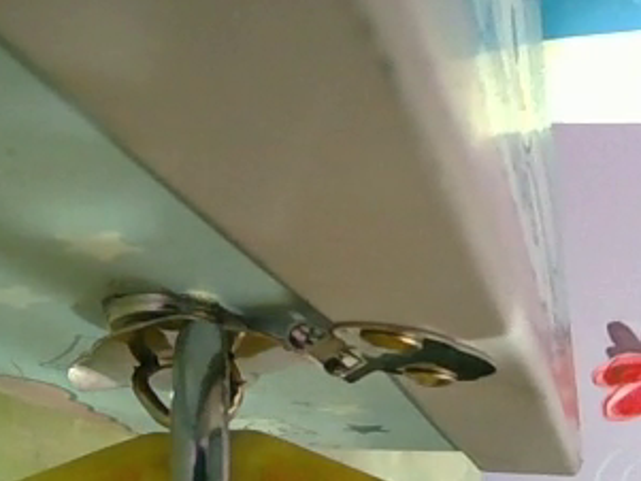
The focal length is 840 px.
<question>In this picture, how far from the camera is the point at (45,322)?
1: 9 cm
2: 5 cm</question>
<answer>1</answer>
<question>Kindly provide the distance between the point at (211,307) and the point at (388,277). Answer in cm.</question>
<answer>2 cm</answer>
<question>What distance is the point at (294,347) from the camera at?
1: 5 cm
2: 10 cm
3: 19 cm</question>
<answer>2</answer>
